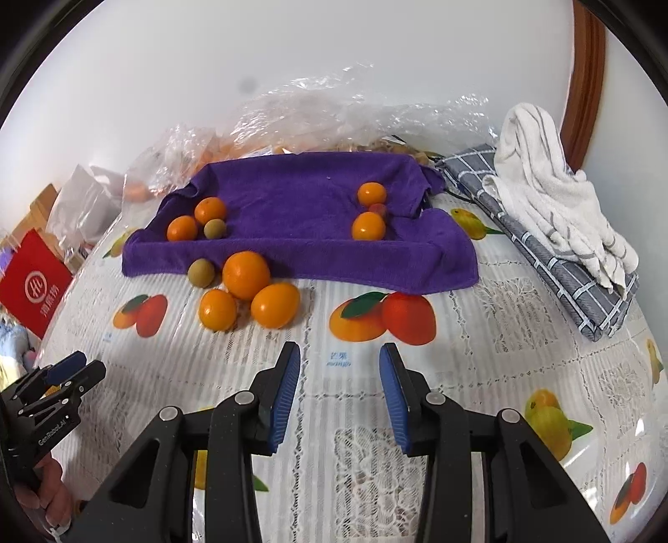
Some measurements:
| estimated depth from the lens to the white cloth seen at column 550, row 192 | 20.6cm |
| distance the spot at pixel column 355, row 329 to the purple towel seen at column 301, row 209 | 17.1cm |
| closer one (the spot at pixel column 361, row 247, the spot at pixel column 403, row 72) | the spot at pixel column 361, row 247 |
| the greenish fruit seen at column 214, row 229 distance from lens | 25.7cm |
